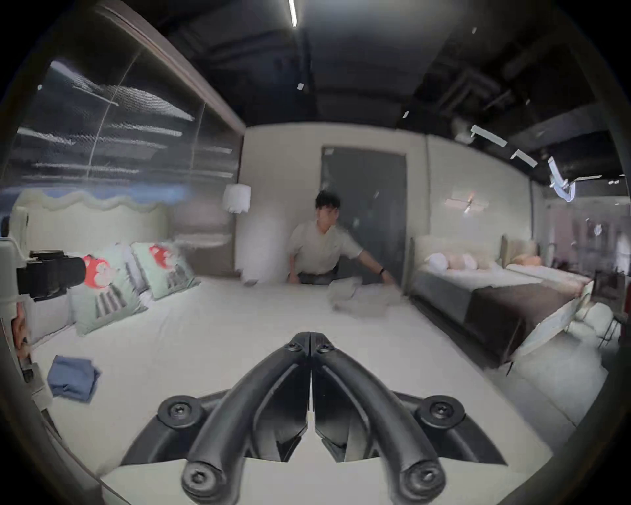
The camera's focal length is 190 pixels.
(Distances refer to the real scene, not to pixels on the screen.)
Pixel (325, 234) and pixel (412, 231): distance?

2.02 meters

Pixel (212, 359) or pixel (376, 243), farther from camera?

pixel (376, 243)

distance from camera to pixel (373, 147)?

2.68 meters

